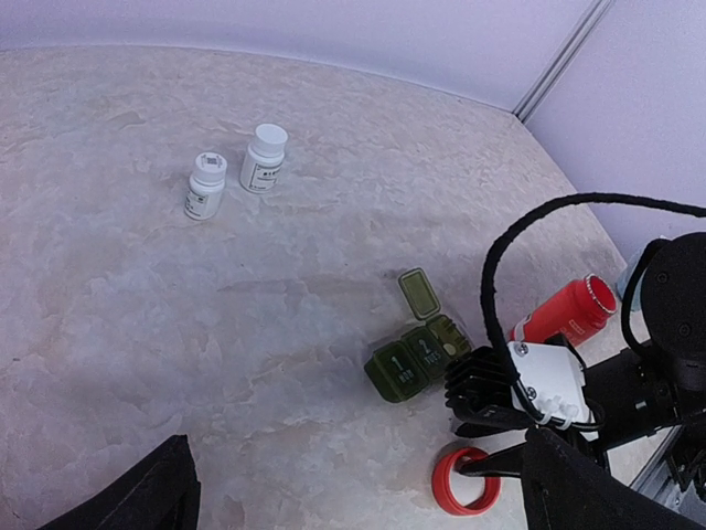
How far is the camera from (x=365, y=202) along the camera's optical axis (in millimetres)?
398

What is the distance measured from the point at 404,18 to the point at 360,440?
0.639 meters

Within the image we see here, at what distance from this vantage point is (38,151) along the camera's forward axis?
271 millimetres

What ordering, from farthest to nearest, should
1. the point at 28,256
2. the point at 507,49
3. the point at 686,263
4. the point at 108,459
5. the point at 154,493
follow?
the point at 507,49
the point at 28,256
the point at 108,459
the point at 686,263
the point at 154,493

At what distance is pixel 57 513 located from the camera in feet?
0.469

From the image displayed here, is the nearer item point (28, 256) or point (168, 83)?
point (28, 256)

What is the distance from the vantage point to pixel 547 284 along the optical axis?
44.7 centimetres

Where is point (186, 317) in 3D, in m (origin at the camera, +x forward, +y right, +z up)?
(0.252, -0.116, -0.036)

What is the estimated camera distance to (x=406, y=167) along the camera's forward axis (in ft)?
1.543

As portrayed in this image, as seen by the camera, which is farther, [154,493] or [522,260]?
[522,260]

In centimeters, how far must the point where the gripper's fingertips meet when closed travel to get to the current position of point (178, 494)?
4.9

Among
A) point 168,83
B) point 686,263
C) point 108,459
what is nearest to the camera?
point 686,263

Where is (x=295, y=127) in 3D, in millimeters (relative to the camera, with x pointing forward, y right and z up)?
(433, -69, 161)

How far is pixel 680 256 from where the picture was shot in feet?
0.461

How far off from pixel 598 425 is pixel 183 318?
26.9 cm

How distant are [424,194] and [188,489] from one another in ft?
1.340

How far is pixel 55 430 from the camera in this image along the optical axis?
0.171m

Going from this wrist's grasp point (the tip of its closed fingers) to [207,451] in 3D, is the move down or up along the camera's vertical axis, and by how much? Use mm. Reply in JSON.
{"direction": "down", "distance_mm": 61}

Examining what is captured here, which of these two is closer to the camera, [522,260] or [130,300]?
[130,300]

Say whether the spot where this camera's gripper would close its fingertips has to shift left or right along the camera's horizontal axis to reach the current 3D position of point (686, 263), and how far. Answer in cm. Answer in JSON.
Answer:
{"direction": "right", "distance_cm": 15.5}

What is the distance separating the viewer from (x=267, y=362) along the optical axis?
0.257 m

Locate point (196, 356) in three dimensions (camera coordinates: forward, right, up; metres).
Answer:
(0.239, -0.104, -0.060)

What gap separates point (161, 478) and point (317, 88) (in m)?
0.526

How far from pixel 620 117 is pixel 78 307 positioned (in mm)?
931

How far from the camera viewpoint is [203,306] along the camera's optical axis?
10.35 inches

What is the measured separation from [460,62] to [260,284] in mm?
644

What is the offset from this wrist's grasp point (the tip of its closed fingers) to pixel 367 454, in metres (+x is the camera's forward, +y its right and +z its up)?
(0.150, 0.008, -0.077)
